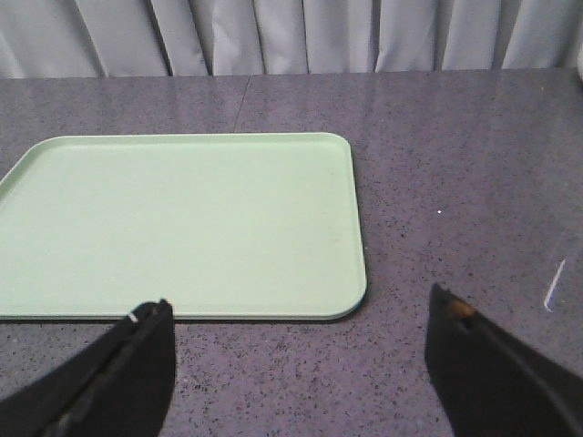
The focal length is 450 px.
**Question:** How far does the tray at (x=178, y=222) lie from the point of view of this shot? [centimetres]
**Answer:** 43.3

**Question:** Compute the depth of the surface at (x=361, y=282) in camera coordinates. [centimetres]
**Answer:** 35.7

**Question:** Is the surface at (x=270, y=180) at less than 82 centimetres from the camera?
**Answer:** Yes.

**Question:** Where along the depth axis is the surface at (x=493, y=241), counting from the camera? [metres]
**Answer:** 0.401

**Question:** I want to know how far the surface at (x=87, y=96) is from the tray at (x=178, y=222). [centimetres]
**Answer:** 36.4

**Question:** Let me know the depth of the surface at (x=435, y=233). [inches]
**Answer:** 16.2

